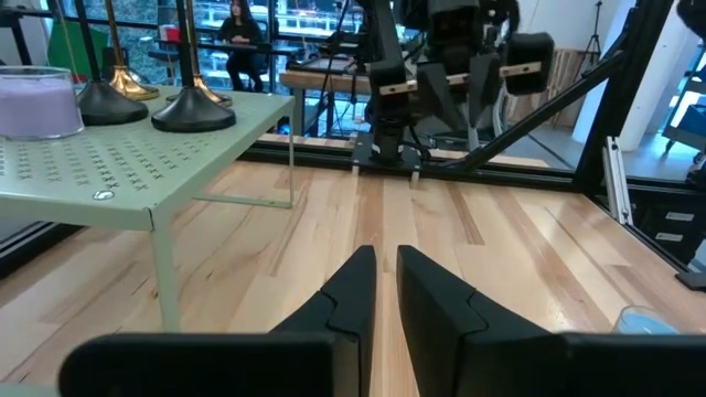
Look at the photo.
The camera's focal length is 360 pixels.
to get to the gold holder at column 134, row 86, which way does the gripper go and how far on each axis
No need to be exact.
0.25 metres to the left, 0.04 metres up and 0.30 metres forward, relative to the hand.
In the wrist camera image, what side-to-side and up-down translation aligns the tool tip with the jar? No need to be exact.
Translate 0.22 metres to the left and 0.03 metres up.
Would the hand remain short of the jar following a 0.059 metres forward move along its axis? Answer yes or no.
Yes
